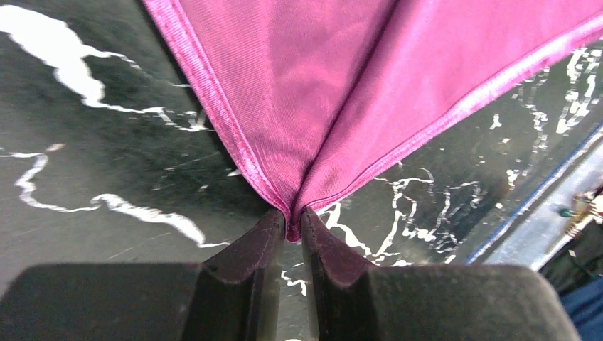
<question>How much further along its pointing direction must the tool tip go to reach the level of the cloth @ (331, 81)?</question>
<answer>2.4 cm.</answer>
